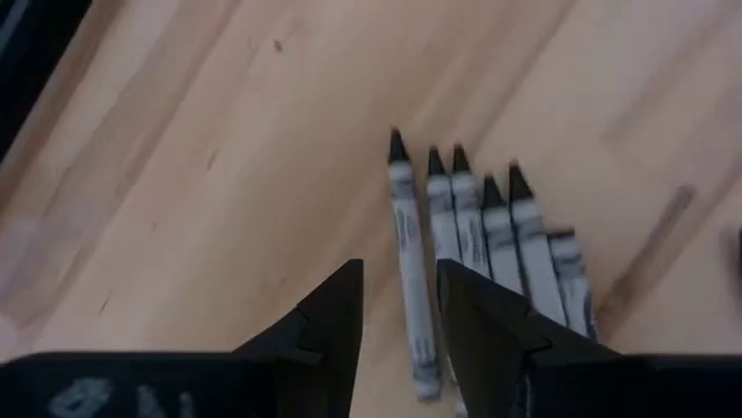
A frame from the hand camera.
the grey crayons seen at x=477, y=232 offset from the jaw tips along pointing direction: 1.6 cm.
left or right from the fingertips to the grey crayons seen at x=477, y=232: Right.
